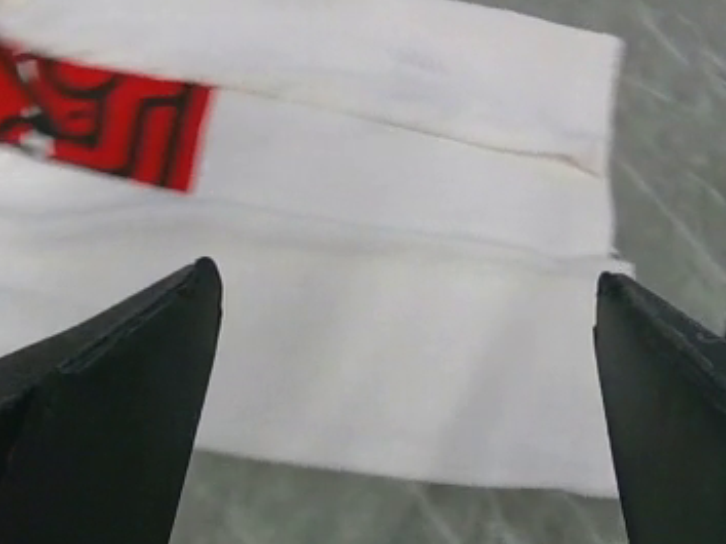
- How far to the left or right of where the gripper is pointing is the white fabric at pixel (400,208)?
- Left: 1.5cm
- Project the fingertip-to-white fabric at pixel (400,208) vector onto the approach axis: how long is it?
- 17.8cm
